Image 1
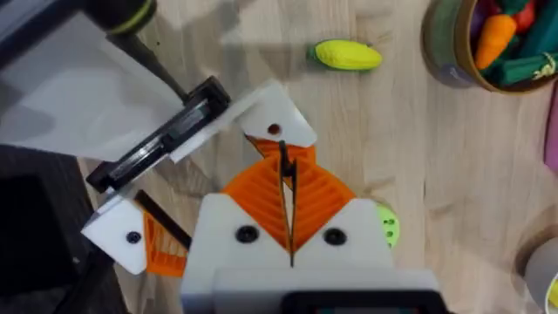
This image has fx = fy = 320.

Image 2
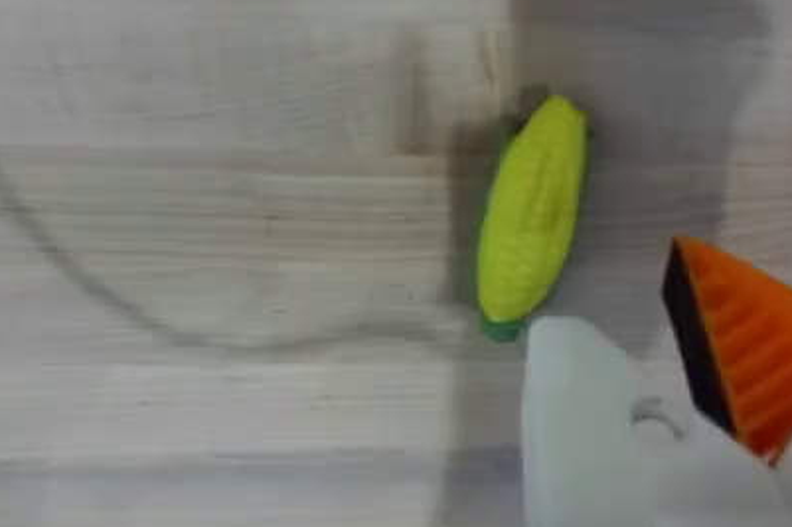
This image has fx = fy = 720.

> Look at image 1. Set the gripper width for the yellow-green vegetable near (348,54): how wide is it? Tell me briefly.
3.3 centimeters, roughly.
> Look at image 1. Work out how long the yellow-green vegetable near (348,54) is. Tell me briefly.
8.7 centimeters end to end.
